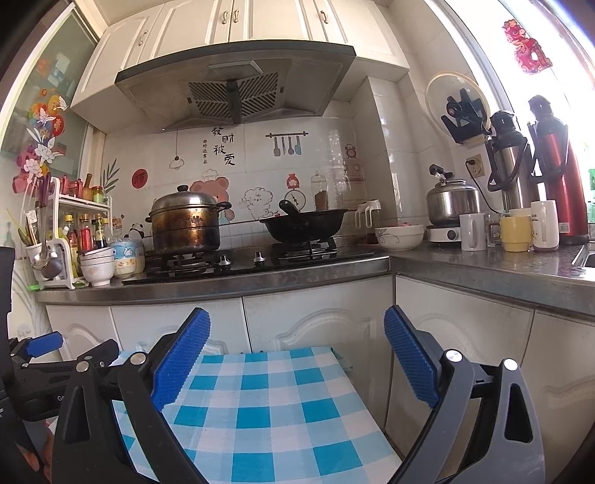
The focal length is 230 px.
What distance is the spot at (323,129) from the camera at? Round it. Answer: 110 cm
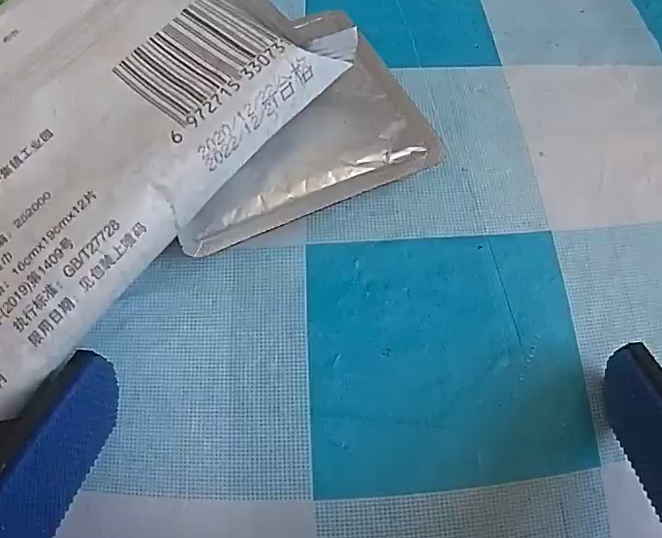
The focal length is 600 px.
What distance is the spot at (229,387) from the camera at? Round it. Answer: 11 cm
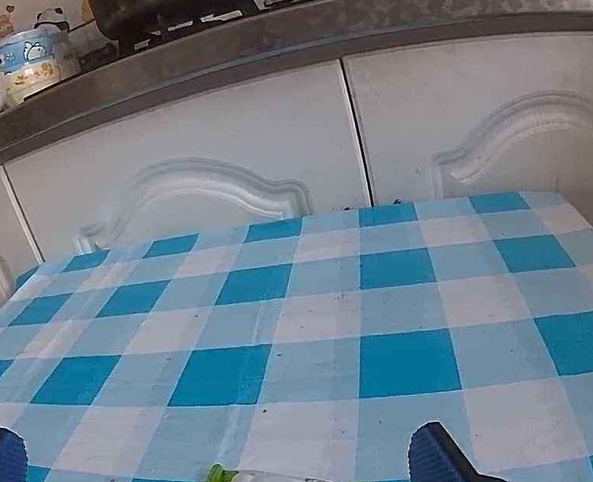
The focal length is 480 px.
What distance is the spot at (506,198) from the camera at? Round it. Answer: 45 cm
